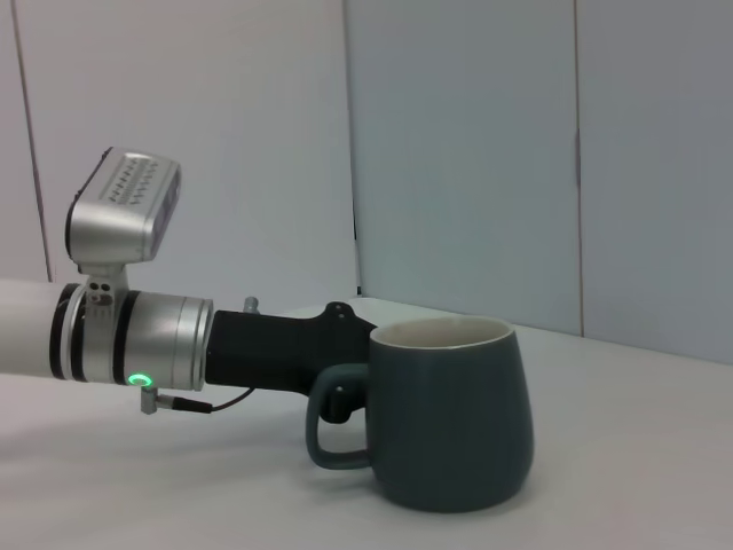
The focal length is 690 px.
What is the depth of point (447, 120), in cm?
80.7
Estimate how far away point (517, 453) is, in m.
0.369
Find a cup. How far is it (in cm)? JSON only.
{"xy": [449, 417], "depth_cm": 35.7}
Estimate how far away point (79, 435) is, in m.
0.506
